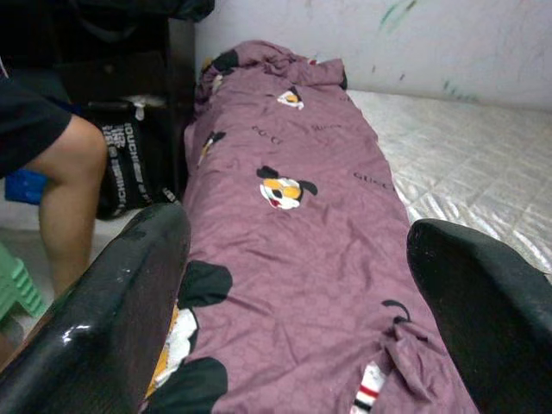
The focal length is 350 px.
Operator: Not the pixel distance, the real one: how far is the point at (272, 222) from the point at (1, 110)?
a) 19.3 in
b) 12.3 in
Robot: a)
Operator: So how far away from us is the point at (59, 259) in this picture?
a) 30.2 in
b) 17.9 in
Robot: a)
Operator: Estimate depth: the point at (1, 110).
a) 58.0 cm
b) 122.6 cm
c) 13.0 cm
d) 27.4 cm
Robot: a)
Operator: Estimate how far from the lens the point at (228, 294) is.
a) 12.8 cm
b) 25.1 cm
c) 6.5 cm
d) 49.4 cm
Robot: d)
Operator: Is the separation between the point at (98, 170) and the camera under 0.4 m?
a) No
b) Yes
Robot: a)
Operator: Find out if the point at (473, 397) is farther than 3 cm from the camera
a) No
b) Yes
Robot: b)
